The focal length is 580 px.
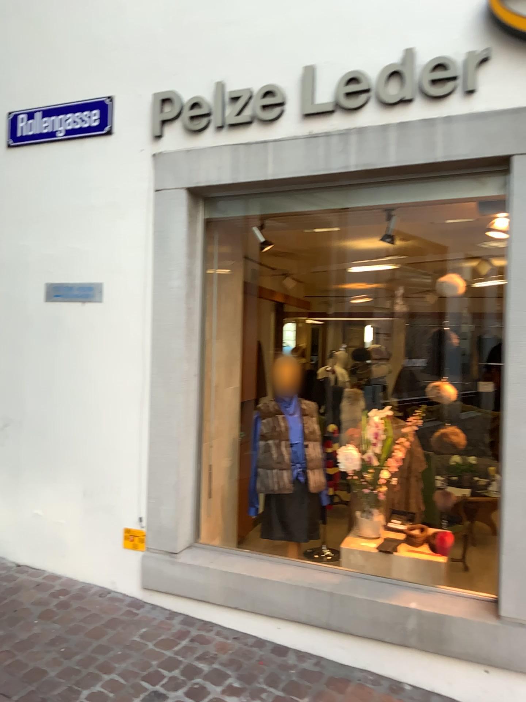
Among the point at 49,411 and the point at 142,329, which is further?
the point at 49,411

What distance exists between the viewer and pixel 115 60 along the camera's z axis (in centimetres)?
318

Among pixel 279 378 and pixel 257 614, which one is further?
pixel 279 378

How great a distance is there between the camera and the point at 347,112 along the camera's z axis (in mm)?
2652

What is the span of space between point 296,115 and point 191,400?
1.56 meters

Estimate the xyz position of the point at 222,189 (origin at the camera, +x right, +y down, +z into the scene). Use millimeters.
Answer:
(-219, -826, 3018)

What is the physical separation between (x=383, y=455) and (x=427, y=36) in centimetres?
214

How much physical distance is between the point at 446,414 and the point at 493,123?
1291 millimetres

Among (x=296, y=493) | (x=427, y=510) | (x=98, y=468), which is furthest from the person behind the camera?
(x=296, y=493)

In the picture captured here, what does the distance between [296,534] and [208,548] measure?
60 cm

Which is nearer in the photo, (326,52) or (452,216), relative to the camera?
(326,52)

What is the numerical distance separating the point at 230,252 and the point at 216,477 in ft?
4.49

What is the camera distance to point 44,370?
336 cm

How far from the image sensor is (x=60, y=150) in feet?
10.9

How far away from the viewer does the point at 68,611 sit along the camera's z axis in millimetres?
2914

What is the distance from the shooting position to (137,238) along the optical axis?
3.13 metres

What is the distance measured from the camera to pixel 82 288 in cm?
326

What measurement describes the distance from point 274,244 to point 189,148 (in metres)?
1.62

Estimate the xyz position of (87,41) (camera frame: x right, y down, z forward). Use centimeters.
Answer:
(-98, -171, 325)

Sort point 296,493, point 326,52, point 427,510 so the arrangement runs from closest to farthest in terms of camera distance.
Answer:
point 326,52
point 427,510
point 296,493

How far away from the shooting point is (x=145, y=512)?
10.1ft

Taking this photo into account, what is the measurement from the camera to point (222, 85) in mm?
2918

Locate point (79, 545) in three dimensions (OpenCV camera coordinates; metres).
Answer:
(-1.03, 1.10, 3.26)
